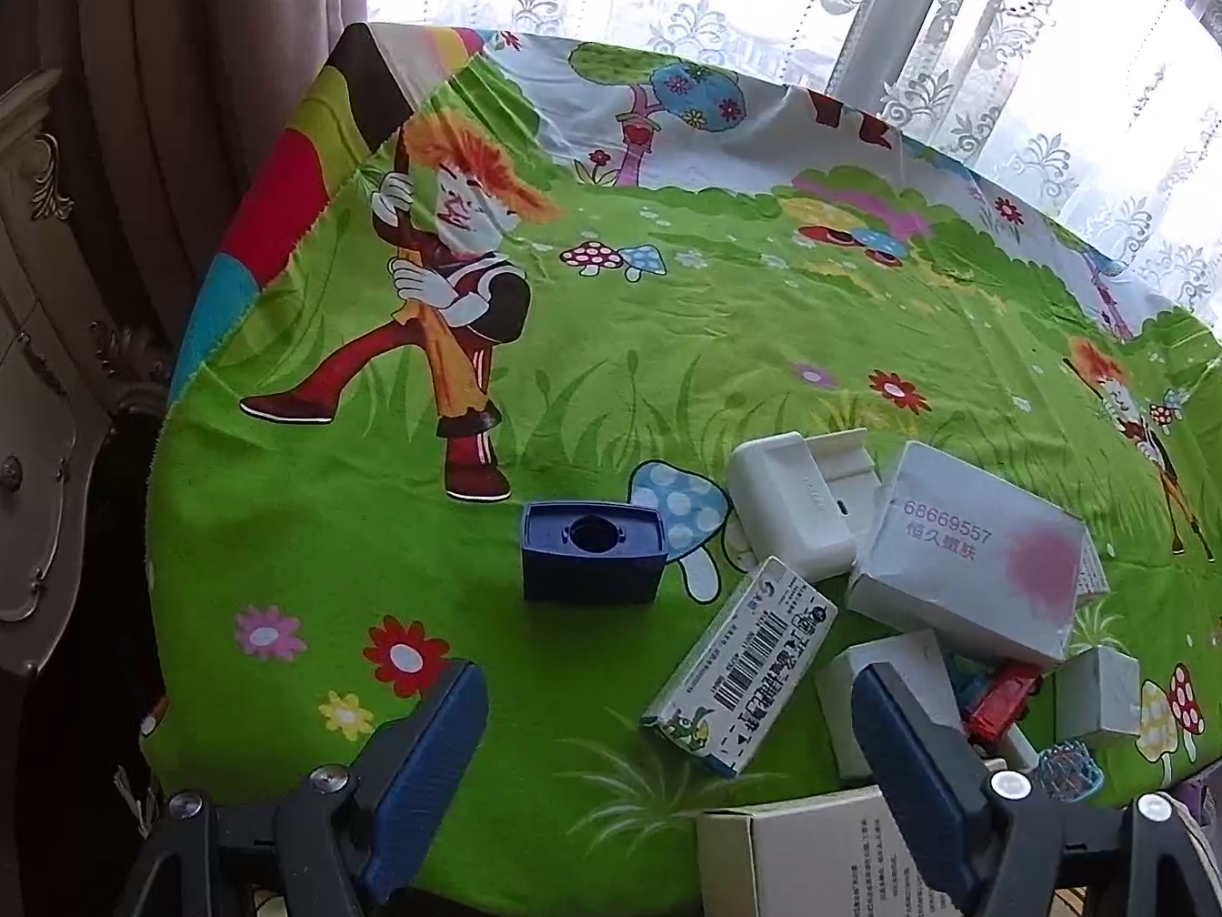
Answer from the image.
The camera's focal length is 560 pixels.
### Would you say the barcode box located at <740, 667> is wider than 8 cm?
No

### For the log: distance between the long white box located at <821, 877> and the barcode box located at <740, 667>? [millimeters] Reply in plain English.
Taking depth into account, the long white box located at <821, 877> and the barcode box located at <740, 667> are 74 mm apart.

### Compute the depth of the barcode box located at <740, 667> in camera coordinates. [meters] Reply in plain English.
From where the picture was taken, the barcode box located at <740, 667> is about 0.178 m away.

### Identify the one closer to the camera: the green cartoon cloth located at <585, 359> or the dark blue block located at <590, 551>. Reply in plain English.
Between the green cartoon cloth located at <585, 359> and the dark blue block located at <590, 551>, the one closer to the camera is the dark blue block.

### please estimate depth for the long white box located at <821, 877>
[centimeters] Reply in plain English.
The distance from the camera to the long white box located at <821, 877> is 12.4 cm.

